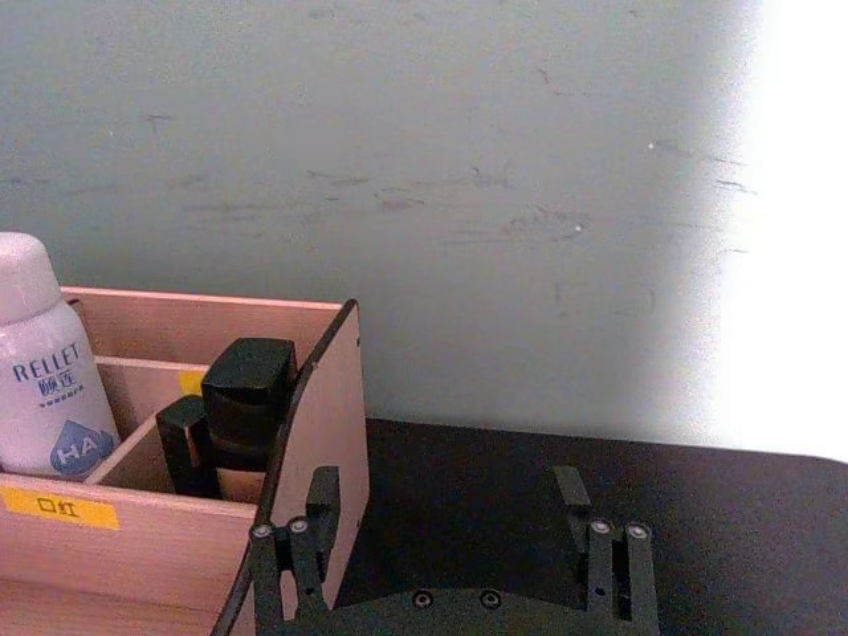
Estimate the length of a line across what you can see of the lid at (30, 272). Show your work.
True size ≈ 3.1 cm
Opposite edges: (30, 236), (30, 317)
Size in pixels = 317 - 236 = 81 px
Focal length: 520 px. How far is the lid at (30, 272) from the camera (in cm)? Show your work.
Depth = focal length · true size / size in pixels = 520 · 3.1 / 81 = 19.9 cm
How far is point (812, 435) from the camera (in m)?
0.375
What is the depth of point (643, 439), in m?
0.397
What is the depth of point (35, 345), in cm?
19.8
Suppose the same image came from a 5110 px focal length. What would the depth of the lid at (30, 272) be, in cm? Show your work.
Depth = focal length · true size / size in pixels = 5110 · 3.1 / 81 = 195.6 cm
